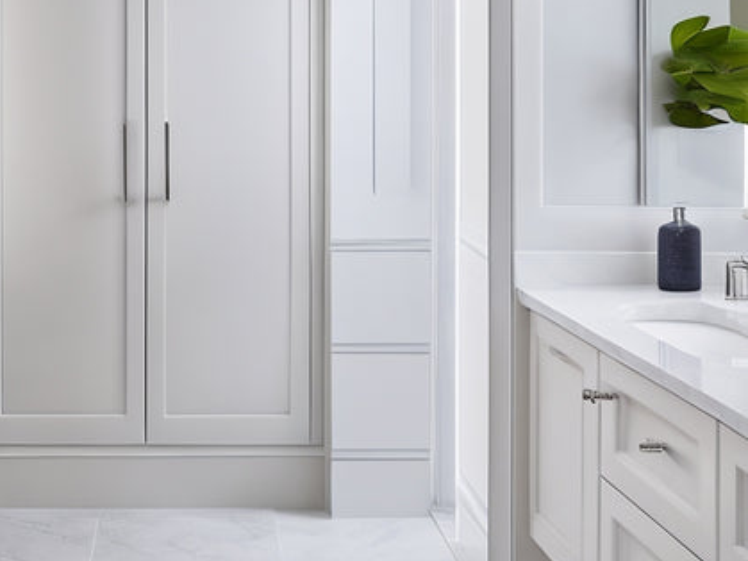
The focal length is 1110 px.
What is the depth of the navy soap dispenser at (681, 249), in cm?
204.3
